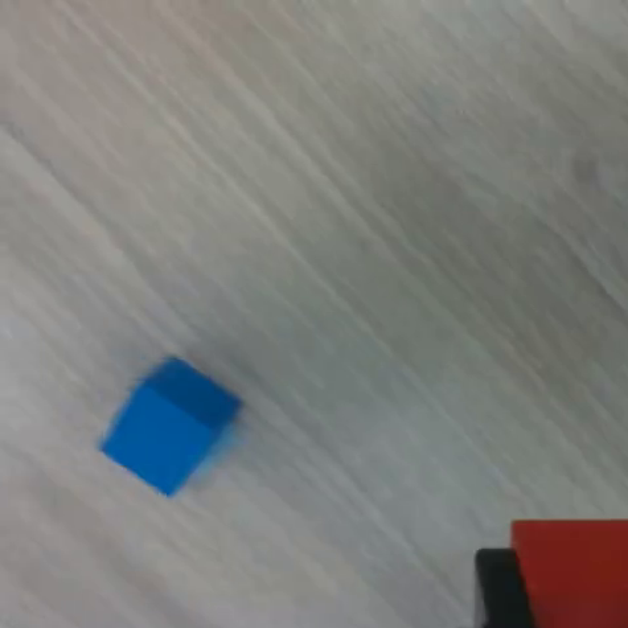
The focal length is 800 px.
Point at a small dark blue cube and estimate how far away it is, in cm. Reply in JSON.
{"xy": [177, 413], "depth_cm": 22.3}
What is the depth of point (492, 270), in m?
0.228
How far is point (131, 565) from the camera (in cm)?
26.6
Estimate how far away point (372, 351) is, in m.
0.238
